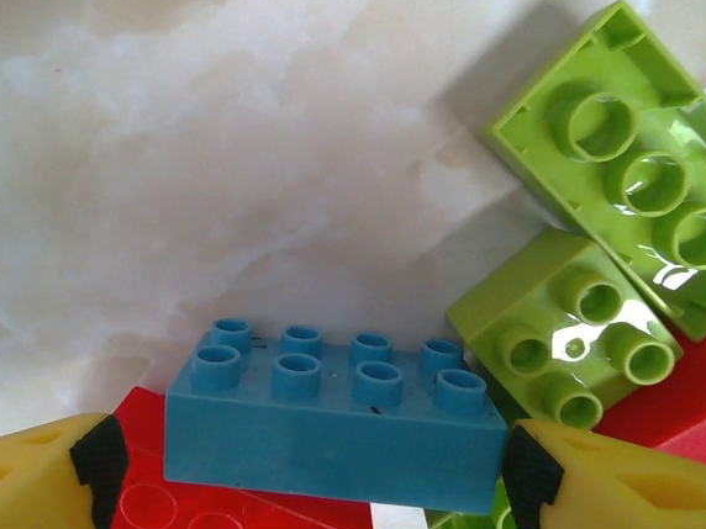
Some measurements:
Jaw opening for the lime green brick seen at (557, 324)?
3.1 centimeters
How much distance separates the camera from the lime green brick seen at (557, 324)?
9.5 centimeters
What's the spatial distance between the red lego seen at (164, 518) and the lime green brick seen at (557, 324)?
9.4 centimeters
